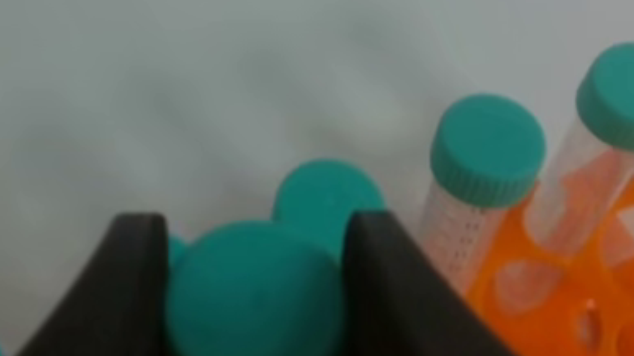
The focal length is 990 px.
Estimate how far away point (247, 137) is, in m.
0.369
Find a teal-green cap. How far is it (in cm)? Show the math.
Location: (487, 147)
Opposite edges: (435, 133), (540, 168)
Apparent span = sqrt((540 - 435)^2 + (168 - 133)^2) = 111 px
True span ≈ 2.3 cm
Depth = focal length * true span / apparent span = 990 * 2.3 / 111 = 20.5 cm
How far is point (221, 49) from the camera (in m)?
0.398
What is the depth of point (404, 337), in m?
0.084
